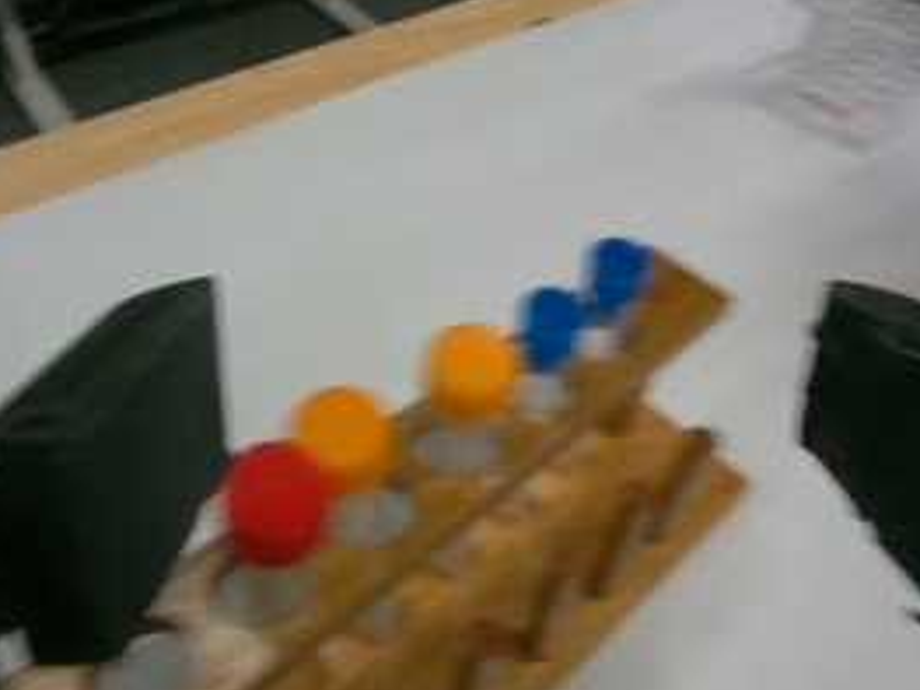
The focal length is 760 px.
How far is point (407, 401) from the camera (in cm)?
31.5
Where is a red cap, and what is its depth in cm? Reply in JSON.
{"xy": [278, 492], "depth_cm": 13.6}
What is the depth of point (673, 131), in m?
0.473
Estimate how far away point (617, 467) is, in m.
0.278
